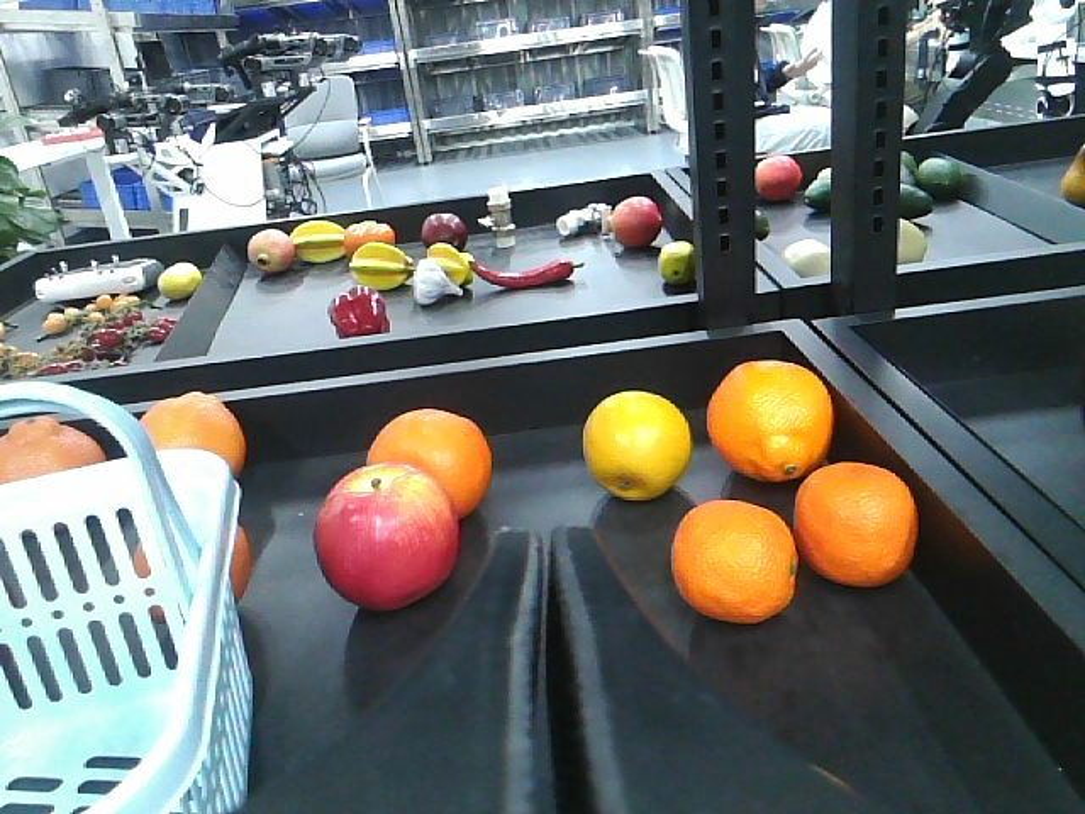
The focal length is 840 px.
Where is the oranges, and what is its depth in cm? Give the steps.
Position in the image: (734, 560)
Opposite edges: (672, 562), (797, 562)
Apparent size = 797 - 672 = 125 px
Actual size ≈ 7.2 cm
Depth = focal length · actual size / apparent size = 840 · 7.2 / 125 = 48.4 cm
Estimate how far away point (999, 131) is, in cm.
144.5
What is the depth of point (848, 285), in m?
0.788
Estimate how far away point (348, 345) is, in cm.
88.2
